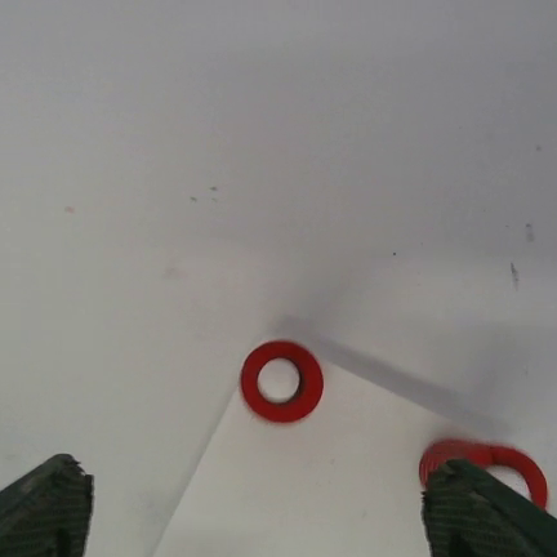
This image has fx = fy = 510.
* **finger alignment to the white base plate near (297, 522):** Right by 21 mm, then down by 110 mm
